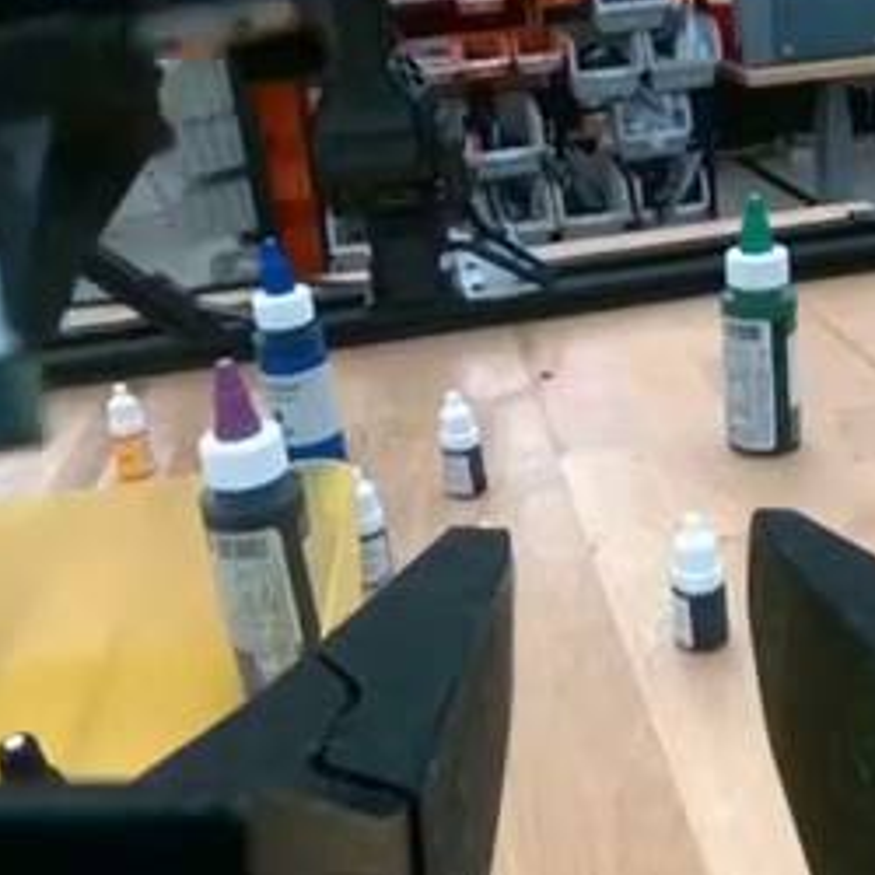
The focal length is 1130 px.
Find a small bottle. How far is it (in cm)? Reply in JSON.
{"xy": [701, 579], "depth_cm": 39.1}
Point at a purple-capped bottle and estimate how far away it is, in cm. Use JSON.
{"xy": [257, 498], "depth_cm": 35.5}
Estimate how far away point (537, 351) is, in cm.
70.0
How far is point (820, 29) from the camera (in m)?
2.316
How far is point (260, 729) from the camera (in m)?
0.063
